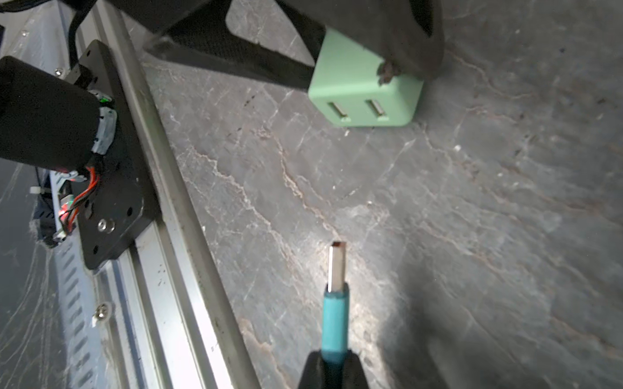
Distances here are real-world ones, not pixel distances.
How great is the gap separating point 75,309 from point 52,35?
0.32 metres

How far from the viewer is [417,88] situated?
111mm

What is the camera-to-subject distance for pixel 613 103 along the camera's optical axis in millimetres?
95

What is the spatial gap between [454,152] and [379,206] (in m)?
0.04

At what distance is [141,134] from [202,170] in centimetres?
7.8

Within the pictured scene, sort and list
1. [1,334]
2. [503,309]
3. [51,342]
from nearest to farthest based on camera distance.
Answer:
[503,309] < [51,342] < [1,334]

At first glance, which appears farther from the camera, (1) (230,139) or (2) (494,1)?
(1) (230,139)

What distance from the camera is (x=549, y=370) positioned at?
9.0 centimetres

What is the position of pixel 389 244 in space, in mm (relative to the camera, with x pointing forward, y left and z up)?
(126, -34, -20)

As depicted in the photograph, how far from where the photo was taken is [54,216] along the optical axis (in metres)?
0.28

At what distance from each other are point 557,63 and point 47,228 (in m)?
0.38

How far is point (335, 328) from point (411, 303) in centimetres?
4.6

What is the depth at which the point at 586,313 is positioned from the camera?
0.09 meters

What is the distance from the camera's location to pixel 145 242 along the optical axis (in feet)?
0.70

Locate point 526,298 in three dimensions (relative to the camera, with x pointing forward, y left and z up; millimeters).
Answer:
(97, -75, -34)

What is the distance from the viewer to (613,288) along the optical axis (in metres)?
0.09

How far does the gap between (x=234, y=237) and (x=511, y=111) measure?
146 millimetres

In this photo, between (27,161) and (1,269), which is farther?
(1,269)

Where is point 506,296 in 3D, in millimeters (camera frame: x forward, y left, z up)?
(100, -69, -34)

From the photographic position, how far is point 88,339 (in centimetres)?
21.6

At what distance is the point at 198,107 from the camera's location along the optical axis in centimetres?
21.3

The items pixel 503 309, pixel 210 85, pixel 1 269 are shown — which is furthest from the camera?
pixel 1 269

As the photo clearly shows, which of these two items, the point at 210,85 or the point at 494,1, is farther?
the point at 210,85
